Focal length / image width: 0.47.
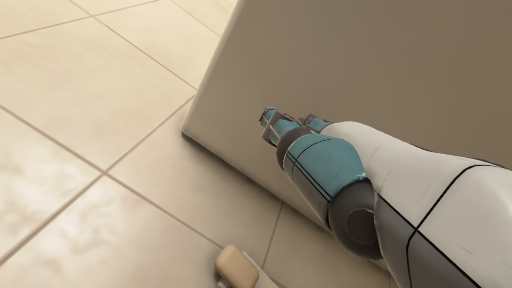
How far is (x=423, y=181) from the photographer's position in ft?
0.244

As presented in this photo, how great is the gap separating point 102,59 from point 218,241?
0.441 metres

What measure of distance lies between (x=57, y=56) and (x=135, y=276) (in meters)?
0.428

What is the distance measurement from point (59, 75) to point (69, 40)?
108 millimetres

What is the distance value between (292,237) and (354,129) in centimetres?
41.1

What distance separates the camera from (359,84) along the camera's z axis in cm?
32.7

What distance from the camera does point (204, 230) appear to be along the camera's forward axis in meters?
0.409

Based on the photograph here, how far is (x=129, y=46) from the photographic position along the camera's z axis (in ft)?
1.902

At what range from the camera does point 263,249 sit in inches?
17.41

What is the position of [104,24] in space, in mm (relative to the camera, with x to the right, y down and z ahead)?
(-358, -283, 582)

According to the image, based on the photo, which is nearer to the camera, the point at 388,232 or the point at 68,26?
the point at 388,232

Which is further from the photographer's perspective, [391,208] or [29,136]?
[29,136]

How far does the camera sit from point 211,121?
0.451 metres

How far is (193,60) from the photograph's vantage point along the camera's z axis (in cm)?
67.2

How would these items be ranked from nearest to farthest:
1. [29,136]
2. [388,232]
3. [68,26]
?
[388,232], [29,136], [68,26]

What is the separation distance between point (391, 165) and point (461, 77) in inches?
11.34

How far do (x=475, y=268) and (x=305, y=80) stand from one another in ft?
1.041

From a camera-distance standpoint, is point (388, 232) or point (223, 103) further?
point (223, 103)

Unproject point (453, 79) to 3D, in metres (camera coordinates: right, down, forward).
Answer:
(0.232, -0.076, 0.289)

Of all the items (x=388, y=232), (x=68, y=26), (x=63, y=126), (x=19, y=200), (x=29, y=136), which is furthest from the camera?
(x=68, y=26)

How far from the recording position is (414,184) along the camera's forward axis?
0.076 meters

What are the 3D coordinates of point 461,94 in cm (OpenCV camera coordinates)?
(24.7, -6.0, 29.6)

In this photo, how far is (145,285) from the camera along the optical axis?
326 mm
